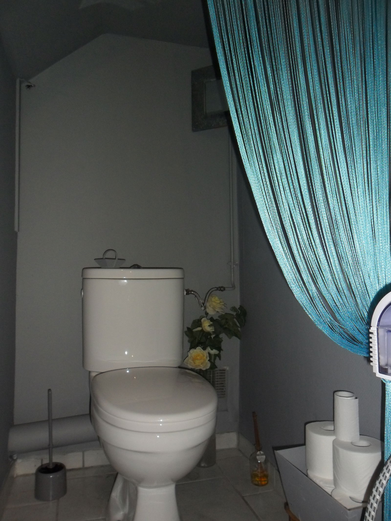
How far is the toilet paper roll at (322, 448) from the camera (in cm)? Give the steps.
Edge pixels: (320, 421), (320, 477)
Actual size across the line of sight: about 14.2 cm
Size in pixels = 477 - 421 = 56 px
Focal length: about 410 px
Distance from the camera = focal length * actual size / size in pixels = 410 * 14.2 / 56 = 104.0 cm
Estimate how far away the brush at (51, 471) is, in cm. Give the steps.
Edge pixels: (51, 389), (50, 501)
Actual size across the line of sight: about 39.9 cm
Size in pixels = sqrt((51 - 50)^2 + (501 - 389)^2) = 112 px
Distance from the camera = focal length * actual size / size in pixels = 410 * 39.9 / 112 = 146.1 cm
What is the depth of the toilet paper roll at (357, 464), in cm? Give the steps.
Edge pixels: (361, 435), (361, 502)
Actual size across the line of sight: about 15.2 cm
Size in pixels = 502 - 435 = 67 px
Distance from the camera = focal length * actual size / size in pixels = 410 * 15.2 / 67 = 93.0 cm
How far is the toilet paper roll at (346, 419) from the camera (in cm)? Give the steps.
Edge pixels: (344, 390), (346, 441)
Actual size across the line of sight: about 11.9 cm
Size in pixels = sqrt((346 - 344)^2 + (441 - 390)^2) = 51 px
Distance from the camera = focal length * actual size / size in pixels = 410 * 11.9 / 51 = 95.7 cm
